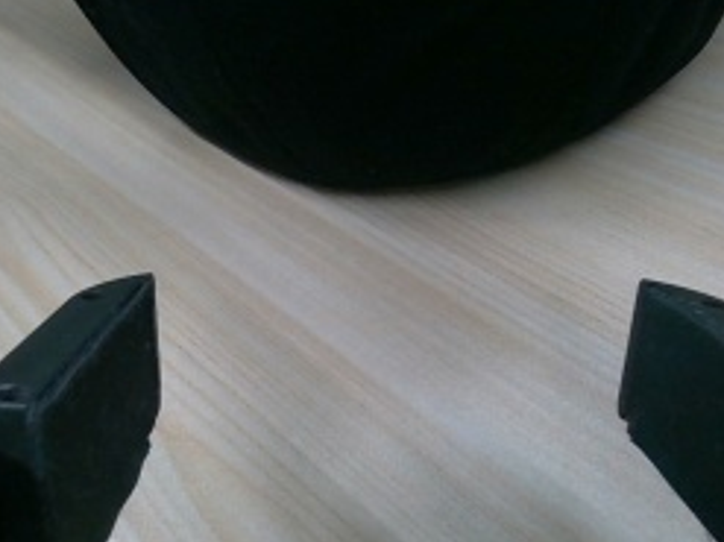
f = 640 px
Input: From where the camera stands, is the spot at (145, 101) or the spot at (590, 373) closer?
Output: The spot at (590, 373)
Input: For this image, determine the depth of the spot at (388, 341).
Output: About 5.8 inches
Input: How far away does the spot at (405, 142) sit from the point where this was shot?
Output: About 6.1 inches
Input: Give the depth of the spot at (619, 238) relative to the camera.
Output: About 6.1 inches
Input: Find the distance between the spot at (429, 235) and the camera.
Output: About 6.4 inches
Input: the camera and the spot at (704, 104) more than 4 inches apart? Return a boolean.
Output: True
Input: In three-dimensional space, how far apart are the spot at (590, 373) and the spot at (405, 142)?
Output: About 2.7 inches
